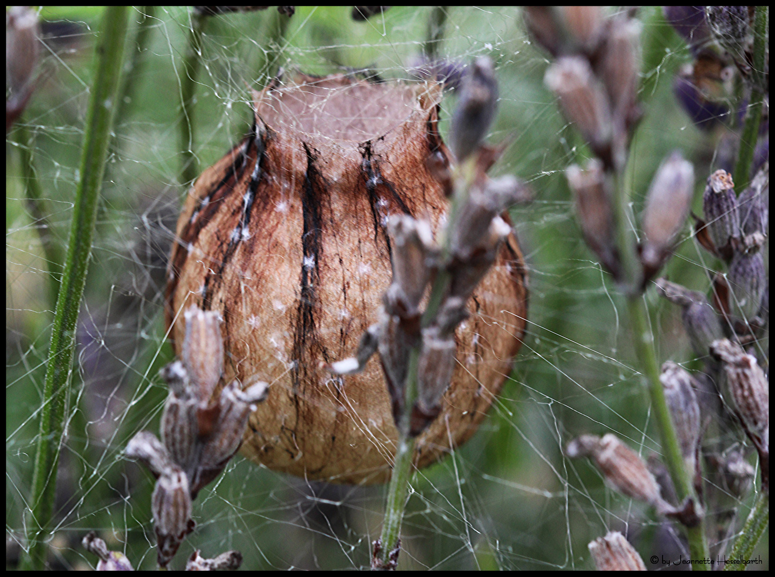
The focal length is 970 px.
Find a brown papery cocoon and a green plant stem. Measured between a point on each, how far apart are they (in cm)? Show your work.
Brown papery cocoon: at (332, 274), depth ≈ 6.0 cm
Green plant stem: at (74, 278), depth ≈ 5.6 cm
Offset in the image plane ≈ 1.5 cm
Depth offset = 6.0 - 5.6 = 0.4 cm
Distance = √(offset in the image plane² + depth offset²) = √(1.5² + 0.4²) = 1.6 cm
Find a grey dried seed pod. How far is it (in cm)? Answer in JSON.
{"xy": [665, 211], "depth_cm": 4.4}
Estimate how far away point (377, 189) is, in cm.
6.2
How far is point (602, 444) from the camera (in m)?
0.05
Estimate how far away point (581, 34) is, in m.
0.04
